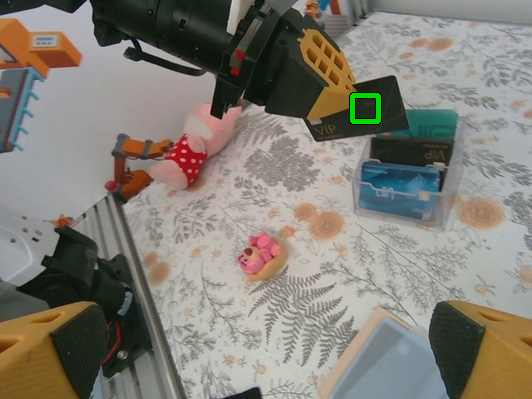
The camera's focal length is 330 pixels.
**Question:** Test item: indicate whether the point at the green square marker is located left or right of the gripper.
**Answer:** right

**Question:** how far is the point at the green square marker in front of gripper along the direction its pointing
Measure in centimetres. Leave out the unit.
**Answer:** 19.6

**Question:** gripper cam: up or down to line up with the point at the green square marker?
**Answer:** up

